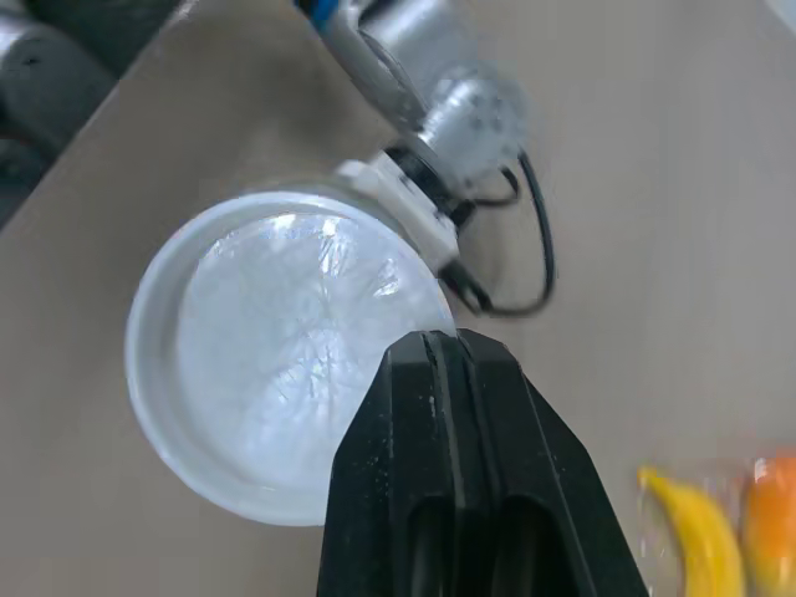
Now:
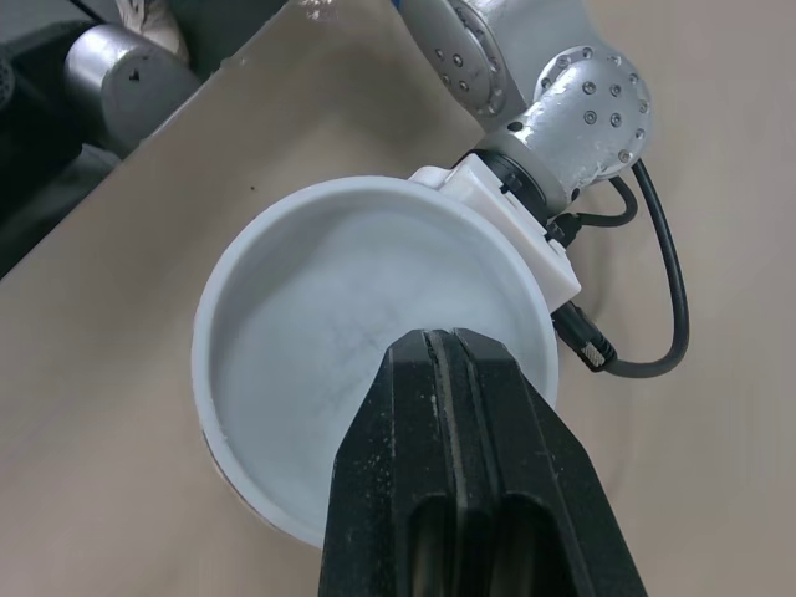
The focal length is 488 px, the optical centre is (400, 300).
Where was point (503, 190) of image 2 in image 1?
[407, 184]
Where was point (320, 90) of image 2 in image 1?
[237, 86]
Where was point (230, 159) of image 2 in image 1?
[161, 155]
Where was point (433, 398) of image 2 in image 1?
on the gripper
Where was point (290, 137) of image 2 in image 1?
[214, 132]
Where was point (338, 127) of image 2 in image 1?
[258, 121]
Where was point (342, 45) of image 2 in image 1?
[253, 42]
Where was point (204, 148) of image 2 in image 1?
[134, 145]
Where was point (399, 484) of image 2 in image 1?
on the gripper
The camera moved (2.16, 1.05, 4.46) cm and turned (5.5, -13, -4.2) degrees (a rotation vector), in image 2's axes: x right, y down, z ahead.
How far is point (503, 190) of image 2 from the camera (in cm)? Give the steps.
Same point in image 1: (407, 184)
Lens distortion: small
Without the rotation = (407, 184) rotated by (-5.5, 13, 4.2) degrees = (526, 235)
Disparity in y = 235 - 190 = 45 px
Pixels from centre = 235 - 300 = -65 px
Depth = (focal length * move down - pixels from centre * move ahead) / disparity = (488 * 1.05 - (-65) * 4.46) / 45 = (512.4 - (-289.9)) / 45 = 802.3 / 45 = 17.8 cm
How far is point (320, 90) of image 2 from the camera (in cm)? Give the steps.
Same point in image 1: (237, 86)
Lens distortion: small
Without the rotation = (237, 86) rotated by (-5.5, 13, 4.2) degrees = (370, 141)
Disparity in y = 141 - 90 = 51 px
Pixels from centre = 141 - 300 = -159 px
Depth = (focal length * move down - pixels from centre * move ahead) / disparity = (488 * 1.05 - (-159) * 4.46) / 51 = (512.4 - (-709.14)) / 51 = 1221.54 / 51 = 24.0 cm
